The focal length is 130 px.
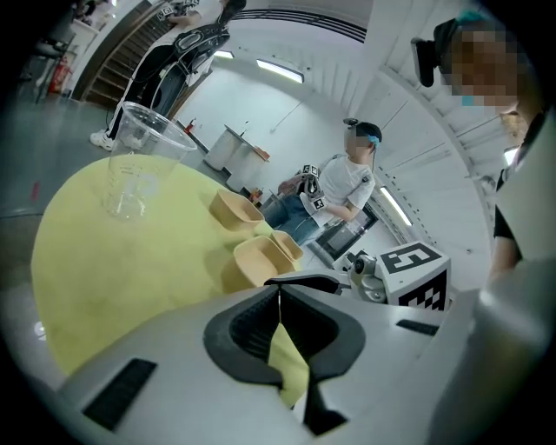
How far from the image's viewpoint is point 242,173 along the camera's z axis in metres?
1.955

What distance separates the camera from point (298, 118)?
2112 millimetres

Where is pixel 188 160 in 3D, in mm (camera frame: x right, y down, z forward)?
(-1299, -887, 1580)

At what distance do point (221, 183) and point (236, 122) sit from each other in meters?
1.590

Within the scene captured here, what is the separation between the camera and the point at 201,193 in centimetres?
32.1

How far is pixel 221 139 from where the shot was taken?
1947 millimetres

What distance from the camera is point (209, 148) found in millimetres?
2532

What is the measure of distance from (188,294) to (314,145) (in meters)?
2.569

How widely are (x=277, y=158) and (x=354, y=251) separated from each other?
3.705 metres

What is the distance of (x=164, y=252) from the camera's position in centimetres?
13.5

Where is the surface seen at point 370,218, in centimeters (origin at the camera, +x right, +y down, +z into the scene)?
(317.8, -9.9, 395.5)

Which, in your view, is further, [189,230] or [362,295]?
[189,230]

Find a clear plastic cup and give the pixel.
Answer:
(135, 160)

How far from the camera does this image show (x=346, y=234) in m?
4.168

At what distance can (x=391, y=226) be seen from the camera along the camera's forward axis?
3.402 meters

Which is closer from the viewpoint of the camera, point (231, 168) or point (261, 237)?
point (261, 237)

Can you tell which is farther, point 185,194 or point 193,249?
point 185,194

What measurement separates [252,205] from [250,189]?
2.066 metres
